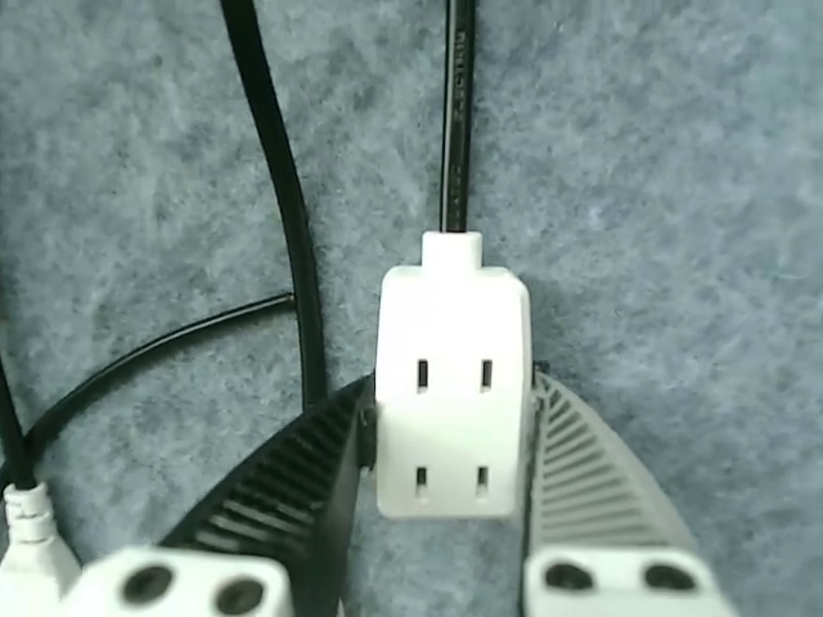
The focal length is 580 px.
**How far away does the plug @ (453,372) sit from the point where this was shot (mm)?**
About 113 mm.

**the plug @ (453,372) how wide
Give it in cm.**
Something like 3.0 cm.

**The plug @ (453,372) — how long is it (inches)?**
Approximately 2.3 in.

